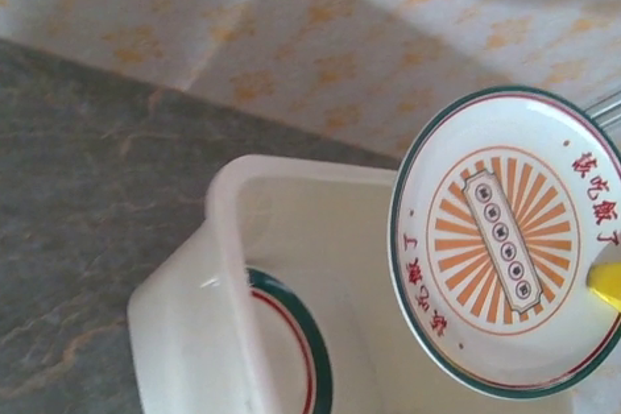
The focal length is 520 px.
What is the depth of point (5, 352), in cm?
36.0
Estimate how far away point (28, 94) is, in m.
0.444
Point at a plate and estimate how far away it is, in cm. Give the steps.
Position in the image: (514, 195)
Edges: (516, 87), (516, 397)
Apparent size = 397 - 87 = 310 px
Actual size ~ 17.8 cm
Distance from the camera = focal length * actual size / apparent size = 520 * 17.8 / 310 = 29.9 cm
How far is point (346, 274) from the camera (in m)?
0.585
